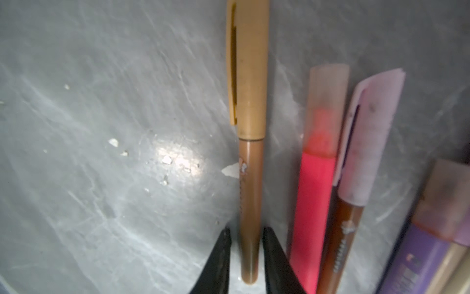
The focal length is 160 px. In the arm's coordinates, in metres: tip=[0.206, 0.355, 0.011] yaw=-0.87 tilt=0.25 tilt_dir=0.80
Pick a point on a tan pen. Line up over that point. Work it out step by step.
Tan pen: pixel (250, 203)
Going straight down, the gripper lands at: (243, 235)
Error right in the image ≈ 0.004 m
Error up in the image ≈ 0.024 m
Image right, in the arm's axes = (cos(yaw), sin(yaw)) = (cos(-0.87), sin(-0.87)) = (0.645, -0.764)
Image up, in the arm's axes = (-sin(yaw), cos(yaw)) = (0.764, 0.645)
Move = error right · image right + error up · image up = 0.004 · (0.645, -0.764) + 0.024 · (0.764, 0.645) = (0.021, 0.012) m
New position = tip + move = (0.206, 0.355) + (0.021, 0.012) = (0.227, 0.367) m
Length of the move = √(0.021² + 0.012²) = 0.024 m
Already lined up (within 0.02 m)? 0.024 ≥ 0.02, so no
